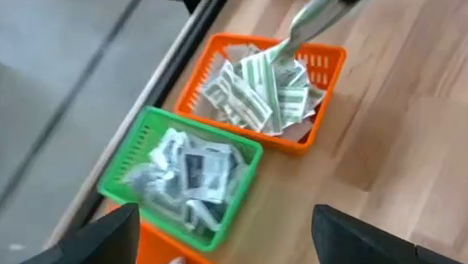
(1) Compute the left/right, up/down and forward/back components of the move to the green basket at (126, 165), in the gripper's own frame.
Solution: Left 9.7 cm, down 6.6 cm, forward 24.4 cm.
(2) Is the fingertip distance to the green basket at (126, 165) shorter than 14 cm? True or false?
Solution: False.
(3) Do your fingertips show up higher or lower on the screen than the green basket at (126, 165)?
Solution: Lower.
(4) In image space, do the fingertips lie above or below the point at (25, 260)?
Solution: Above.
